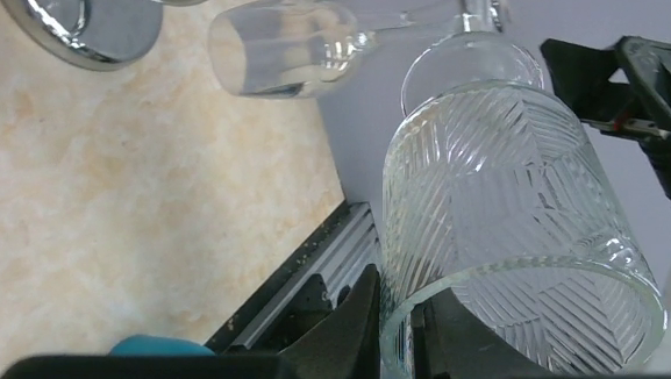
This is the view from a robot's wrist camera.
Q: Between the spot at pixel 33,207 and the spot at pixel 633,49, what's closest to the camera?
A: spot at pixel 633,49
Q: The spot at pixel 592,267 is how far from the camera, in cm? Leave out the unit.
A: 9.6
Q: Need the farther of the spot at pixel 285,22 and the spot at pixel 81,201 from the camera.
A: spot at pixel 81,201
Q: Is the spot at pixel 380,159 set back farther from the camera than the spot at pixel 338,21? (Y/N)
A: Y
Q: Estimate the true distance between the spot at pixel 338,21 and the spot at pixel 81,201. [cm] Leave out the unit.
A: 27.1
